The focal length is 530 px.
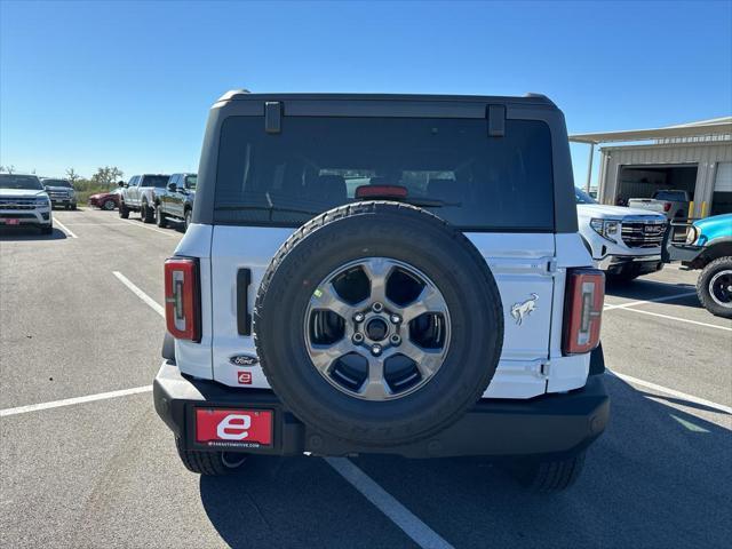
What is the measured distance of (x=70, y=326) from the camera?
6273mm

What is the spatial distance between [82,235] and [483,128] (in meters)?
17.3

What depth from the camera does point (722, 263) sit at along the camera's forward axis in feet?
25.4

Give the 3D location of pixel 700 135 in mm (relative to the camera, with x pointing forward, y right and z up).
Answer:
(22016, 13906, 5776)

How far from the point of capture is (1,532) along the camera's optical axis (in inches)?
99.5

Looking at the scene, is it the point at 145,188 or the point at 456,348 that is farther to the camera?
the point at 145,188

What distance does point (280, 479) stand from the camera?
3.03m

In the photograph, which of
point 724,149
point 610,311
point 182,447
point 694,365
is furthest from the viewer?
point 724,149

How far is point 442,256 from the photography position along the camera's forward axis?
6.64 feet

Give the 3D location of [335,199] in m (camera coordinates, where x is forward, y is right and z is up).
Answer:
(2.53, -0.14, 0.36)

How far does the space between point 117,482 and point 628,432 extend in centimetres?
335

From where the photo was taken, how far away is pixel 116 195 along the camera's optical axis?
114 ft

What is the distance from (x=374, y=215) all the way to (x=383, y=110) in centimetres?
68

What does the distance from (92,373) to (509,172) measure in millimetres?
4061

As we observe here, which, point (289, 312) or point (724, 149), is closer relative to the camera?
point (289, 312)

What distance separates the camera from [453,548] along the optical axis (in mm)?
2475

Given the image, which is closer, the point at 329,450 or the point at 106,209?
the point at 329,450

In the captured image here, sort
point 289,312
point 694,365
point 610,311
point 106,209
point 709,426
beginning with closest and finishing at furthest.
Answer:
point 289,312 < point 709,426 < point 694,365 < point 610,311 < point 106,209

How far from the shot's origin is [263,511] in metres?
2.72

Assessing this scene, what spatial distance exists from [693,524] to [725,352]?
3909 millimetres

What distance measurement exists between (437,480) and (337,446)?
3.64 ft

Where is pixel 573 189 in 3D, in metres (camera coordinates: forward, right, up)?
(2.42, 0.95, 0.39)

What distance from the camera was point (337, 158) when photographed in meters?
2.58
